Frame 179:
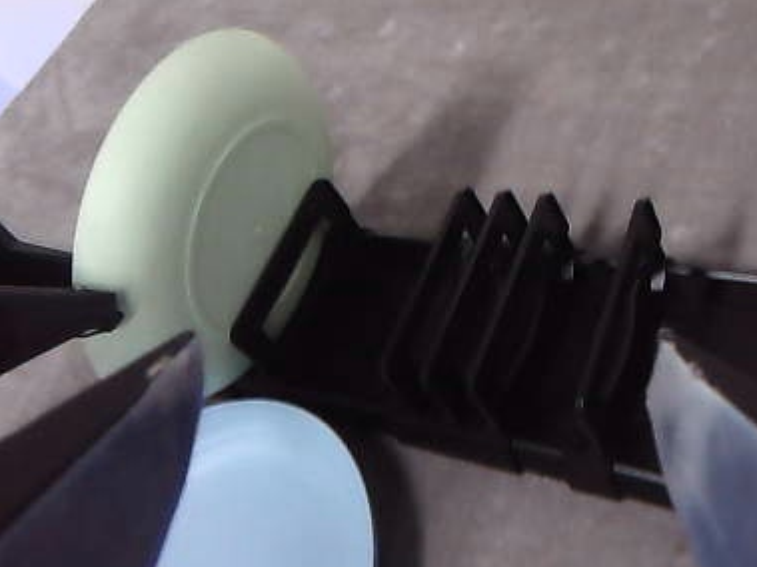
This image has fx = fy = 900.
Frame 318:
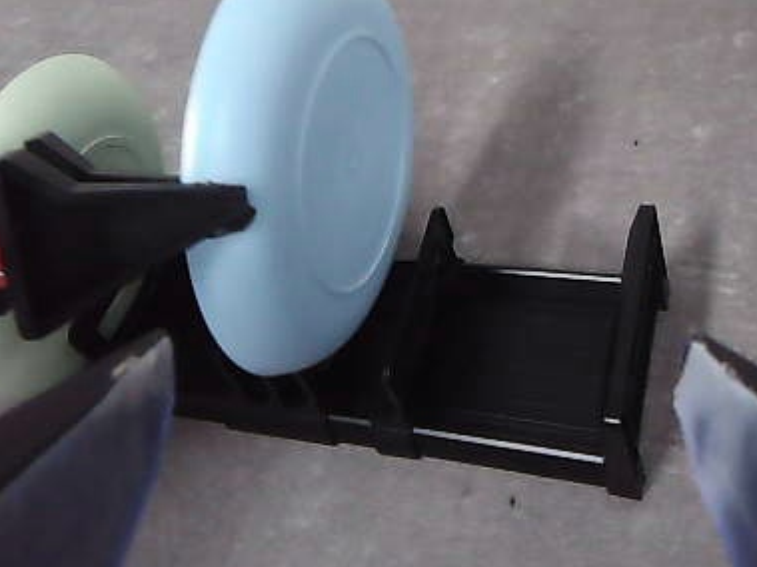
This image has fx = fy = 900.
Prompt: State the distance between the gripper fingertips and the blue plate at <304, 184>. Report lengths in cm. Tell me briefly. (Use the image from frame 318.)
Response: The blue plate at <304, 184> sits 25.2 centimetres from the gripper's fingertips.

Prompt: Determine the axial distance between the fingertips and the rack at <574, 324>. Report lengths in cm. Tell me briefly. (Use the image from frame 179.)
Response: Along the tool axis, the rack at <574, 324> sits beyond the tool tip by 28.0 centimetres.

